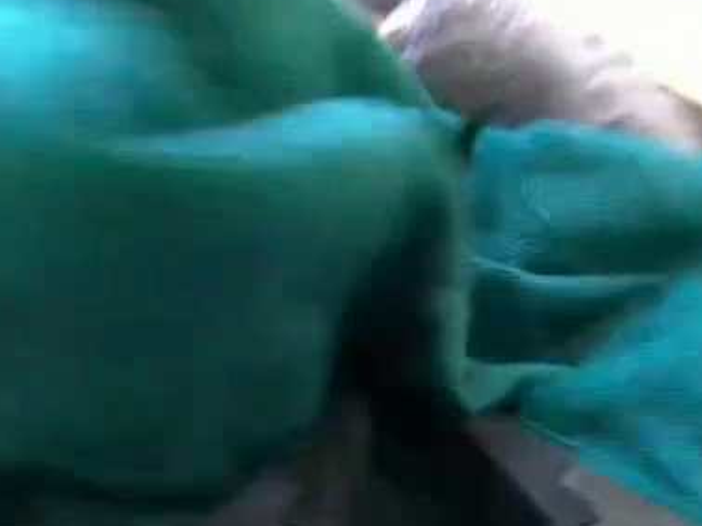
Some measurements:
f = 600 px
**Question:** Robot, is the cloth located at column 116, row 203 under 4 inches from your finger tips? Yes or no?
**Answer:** yes

